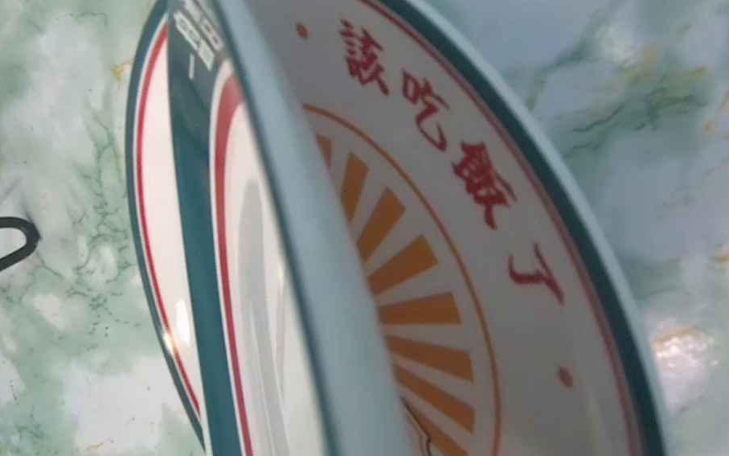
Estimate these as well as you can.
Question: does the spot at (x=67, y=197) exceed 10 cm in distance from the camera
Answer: Yes.

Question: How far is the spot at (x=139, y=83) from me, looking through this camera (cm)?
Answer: Around 16.0 cm.

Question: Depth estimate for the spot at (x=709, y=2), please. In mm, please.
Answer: Around 100 mm.

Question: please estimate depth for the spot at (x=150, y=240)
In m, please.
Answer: Around 0.183 m.

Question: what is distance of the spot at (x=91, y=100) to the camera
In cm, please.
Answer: Around 19.6 cm.

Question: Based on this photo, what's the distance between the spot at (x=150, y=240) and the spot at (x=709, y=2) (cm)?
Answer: Around 16.7 cm.

